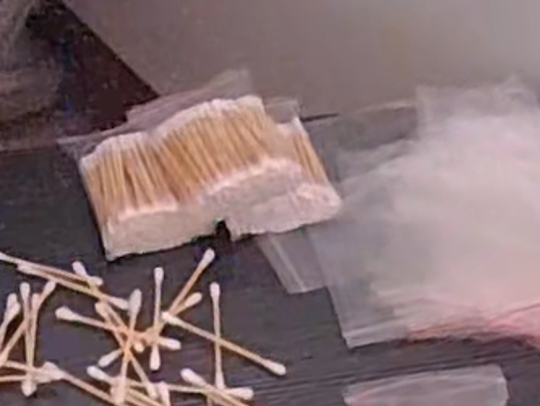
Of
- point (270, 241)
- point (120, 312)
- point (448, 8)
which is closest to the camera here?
point (120, 312)

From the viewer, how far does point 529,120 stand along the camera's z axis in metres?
0.623

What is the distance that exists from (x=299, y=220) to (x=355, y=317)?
62mm

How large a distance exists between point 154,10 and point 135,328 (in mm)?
733

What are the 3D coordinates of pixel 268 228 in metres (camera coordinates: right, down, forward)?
(-0.001, 0.014, 0.540)

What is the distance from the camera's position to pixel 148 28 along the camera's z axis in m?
1.175

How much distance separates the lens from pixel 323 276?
53.7cm

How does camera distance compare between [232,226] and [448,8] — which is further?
[448,8]

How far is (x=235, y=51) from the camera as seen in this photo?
3.701ft

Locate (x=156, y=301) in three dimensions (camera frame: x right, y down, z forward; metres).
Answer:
(-0.060, 0.052, 0.508)

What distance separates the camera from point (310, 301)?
1.704 feet

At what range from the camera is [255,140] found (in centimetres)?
53.9

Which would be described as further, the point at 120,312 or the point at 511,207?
the point at 511,207

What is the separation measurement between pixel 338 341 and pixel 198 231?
97mm

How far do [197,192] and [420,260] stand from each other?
0.131 m

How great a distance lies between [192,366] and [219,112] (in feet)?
0.480

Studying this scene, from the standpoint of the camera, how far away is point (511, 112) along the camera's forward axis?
0.630m

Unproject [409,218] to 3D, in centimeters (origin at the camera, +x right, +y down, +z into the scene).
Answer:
(7.8, 0.9, 56.3)

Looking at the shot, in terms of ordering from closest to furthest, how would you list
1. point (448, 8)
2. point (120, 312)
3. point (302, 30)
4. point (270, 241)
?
point (120, 312) → point (270, 241) → point (448, 8) → point (302, 30)

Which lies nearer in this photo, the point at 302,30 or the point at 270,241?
the point at 270,241

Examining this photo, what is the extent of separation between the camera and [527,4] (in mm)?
880

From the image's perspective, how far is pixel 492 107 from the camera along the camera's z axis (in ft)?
2.081

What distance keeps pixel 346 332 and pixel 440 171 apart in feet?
0.399
